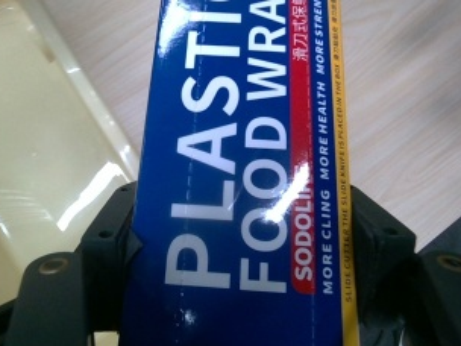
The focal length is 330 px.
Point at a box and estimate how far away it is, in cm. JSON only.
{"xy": [240, 295], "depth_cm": 7.6}
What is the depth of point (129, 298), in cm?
7.7
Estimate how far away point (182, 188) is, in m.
0.084
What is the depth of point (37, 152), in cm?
32.2
